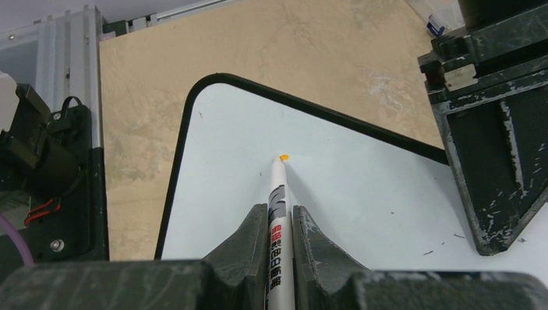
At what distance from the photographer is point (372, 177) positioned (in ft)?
0.554

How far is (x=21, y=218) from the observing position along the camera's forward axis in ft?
1.284

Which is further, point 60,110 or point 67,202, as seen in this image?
point 60,110

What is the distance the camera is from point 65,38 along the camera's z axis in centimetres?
52.5

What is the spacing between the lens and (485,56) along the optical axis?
106mm

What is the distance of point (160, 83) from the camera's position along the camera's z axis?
0.468 m

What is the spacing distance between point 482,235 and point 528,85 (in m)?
0.072

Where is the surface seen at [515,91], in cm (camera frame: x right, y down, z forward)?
(8.4, -2.2, 11.3)

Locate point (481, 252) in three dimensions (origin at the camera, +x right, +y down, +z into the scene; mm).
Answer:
(97, 46, 154)

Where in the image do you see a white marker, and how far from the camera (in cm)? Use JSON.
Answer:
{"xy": [277, 198], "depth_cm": 14.4}

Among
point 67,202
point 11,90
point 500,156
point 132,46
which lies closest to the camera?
point 500,156

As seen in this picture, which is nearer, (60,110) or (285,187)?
(285,187)

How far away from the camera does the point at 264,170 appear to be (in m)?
0.190

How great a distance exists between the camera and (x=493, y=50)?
10.5 centimetres

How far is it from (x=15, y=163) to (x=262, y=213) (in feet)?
0.955

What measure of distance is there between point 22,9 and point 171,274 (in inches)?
25.89

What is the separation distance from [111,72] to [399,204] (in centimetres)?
45.9

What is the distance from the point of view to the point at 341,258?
0.276 ft
